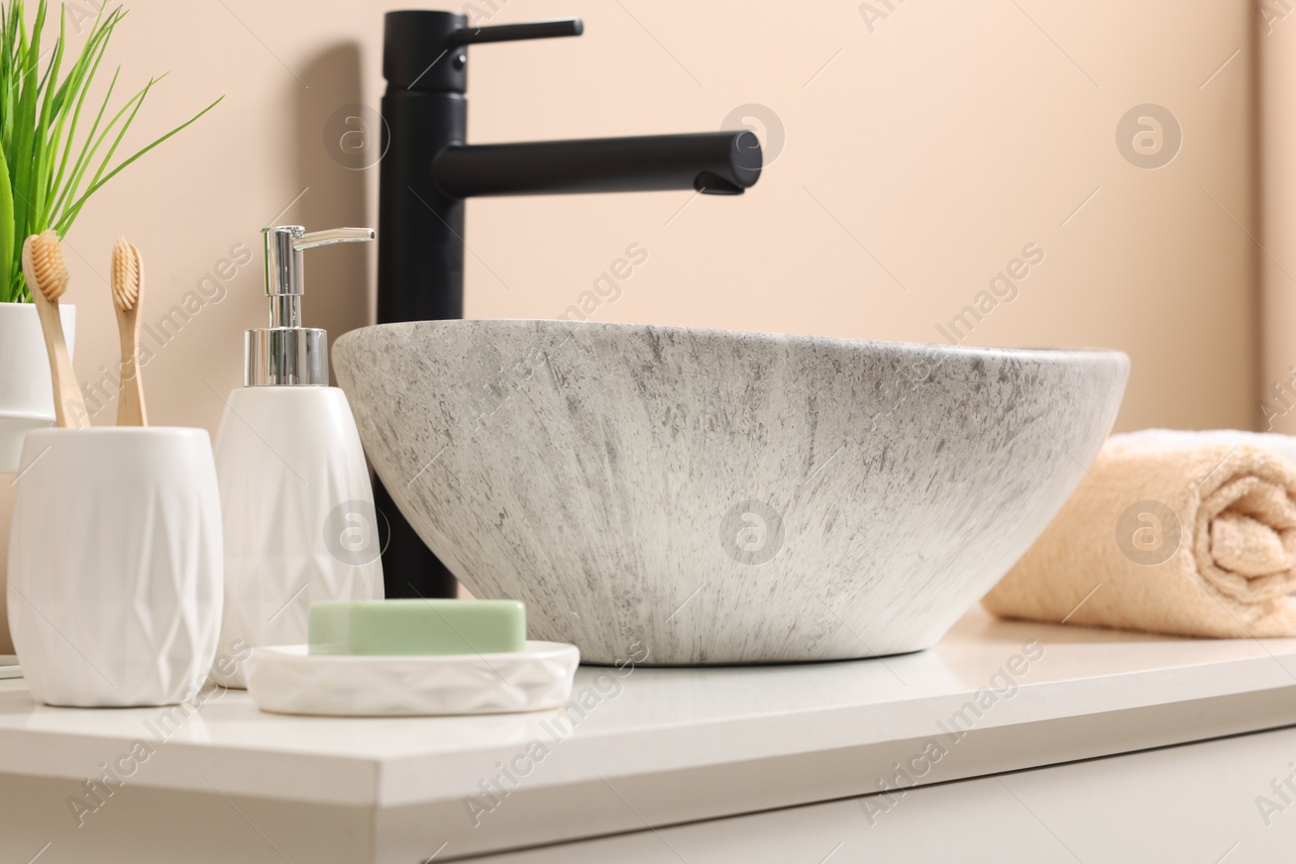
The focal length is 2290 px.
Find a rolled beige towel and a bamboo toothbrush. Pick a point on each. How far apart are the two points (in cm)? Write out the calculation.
Rolled beige towel: at (1175, 546), depth ≈ 112.7 cm
Bamboo toothbrush: at (48, 314), depth ≈ 87.9 cm
Difference across the image ≈ 51.2 cm
Depth difference = 112.7 - 87.9 = 24.8 cm
Straight-line distance = sqrt(difference across the image^2 + depth difference^2) = sqrt(51.2^2 + 24.8^2) = 56.9 cm
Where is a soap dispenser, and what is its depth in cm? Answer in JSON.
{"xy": [290, 473], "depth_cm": 91.3}
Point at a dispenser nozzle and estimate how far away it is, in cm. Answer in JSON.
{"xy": [284, 298], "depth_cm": 96.1}
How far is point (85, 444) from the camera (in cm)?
81.9
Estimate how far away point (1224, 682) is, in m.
0.965
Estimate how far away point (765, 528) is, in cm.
91.8
